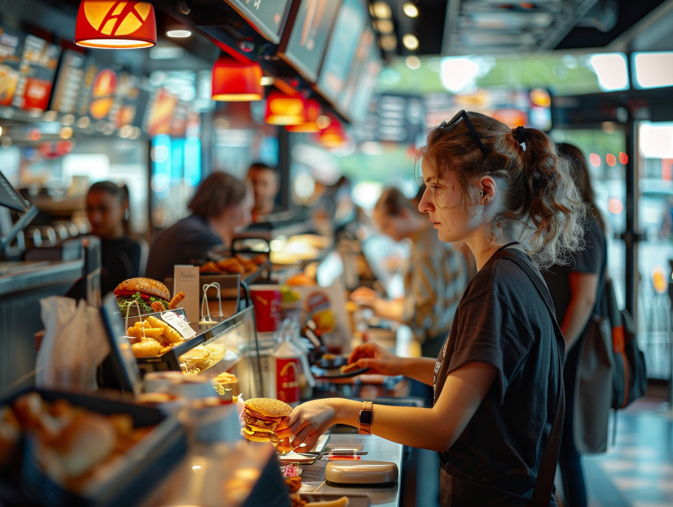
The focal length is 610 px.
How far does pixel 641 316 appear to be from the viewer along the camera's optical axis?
23.3ft

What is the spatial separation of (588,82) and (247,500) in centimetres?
855

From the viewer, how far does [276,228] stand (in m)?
5.92

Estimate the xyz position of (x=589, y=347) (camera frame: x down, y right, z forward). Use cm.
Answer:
(50, 134, 324)

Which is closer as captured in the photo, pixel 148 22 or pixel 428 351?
pixel 148 22

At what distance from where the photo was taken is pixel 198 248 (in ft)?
12.2

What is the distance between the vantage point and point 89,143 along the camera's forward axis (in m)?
11.8

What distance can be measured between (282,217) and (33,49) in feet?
9.69

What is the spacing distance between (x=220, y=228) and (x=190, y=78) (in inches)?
182

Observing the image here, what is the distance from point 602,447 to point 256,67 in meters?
2.74

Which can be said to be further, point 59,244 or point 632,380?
point 59,244

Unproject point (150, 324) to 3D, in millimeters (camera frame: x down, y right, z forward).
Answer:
(208, -546, 1794)

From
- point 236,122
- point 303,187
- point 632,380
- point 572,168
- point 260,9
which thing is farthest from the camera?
point 303,187

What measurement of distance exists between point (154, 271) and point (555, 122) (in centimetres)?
554

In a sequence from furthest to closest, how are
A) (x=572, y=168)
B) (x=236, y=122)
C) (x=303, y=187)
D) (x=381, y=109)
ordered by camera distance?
(x=303, y=187), (x=236, y=122), (x=381, y=109), (x=572, y=168)

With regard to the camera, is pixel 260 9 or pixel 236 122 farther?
pixel 236 122

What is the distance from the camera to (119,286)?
2055 mm

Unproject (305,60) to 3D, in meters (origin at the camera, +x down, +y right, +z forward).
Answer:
(-1.23, -0.20, 3.90)

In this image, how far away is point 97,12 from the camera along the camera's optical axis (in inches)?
87.6

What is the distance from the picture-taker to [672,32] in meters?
6.45

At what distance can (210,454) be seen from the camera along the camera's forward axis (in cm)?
106

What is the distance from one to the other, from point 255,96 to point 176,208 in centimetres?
719

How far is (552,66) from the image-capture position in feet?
29.5
